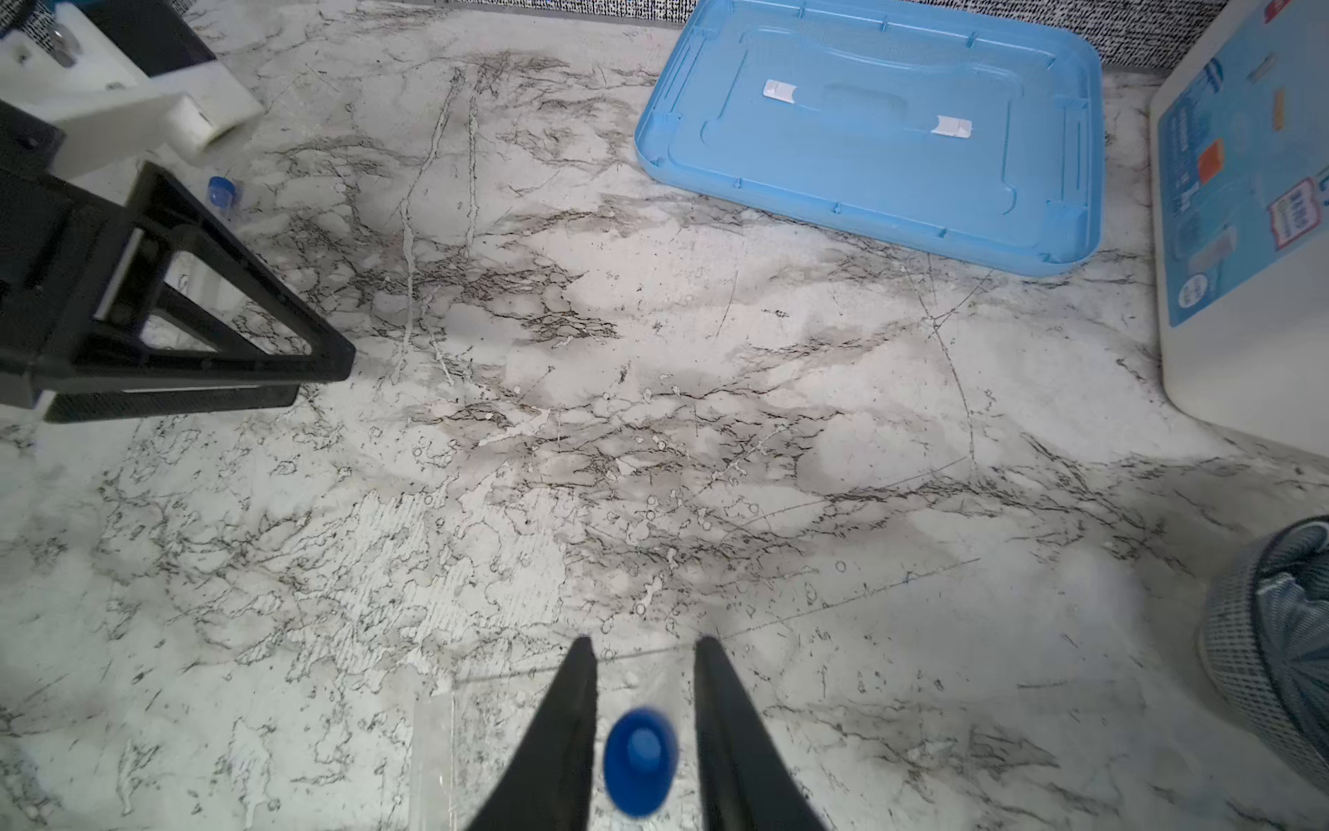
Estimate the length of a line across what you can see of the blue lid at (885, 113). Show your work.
Real size ≈ 33.8 cm
Opposite edges: (669, 61), (1104, 167)
Apparent size = √((1104 - 669)² + (167 - 61)²) = 448 px
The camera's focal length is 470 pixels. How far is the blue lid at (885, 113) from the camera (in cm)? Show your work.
Depth = focal length × real size / apparent size = 470 × 33.8 / 448 = 35.5 cm
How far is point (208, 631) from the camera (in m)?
0.258
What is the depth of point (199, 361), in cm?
15.1
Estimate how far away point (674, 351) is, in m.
0.311
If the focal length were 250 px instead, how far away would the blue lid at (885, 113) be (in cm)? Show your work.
Depth = focal length × real size / apparent size = 250 × 33.8 / 448 = 18.9 cm
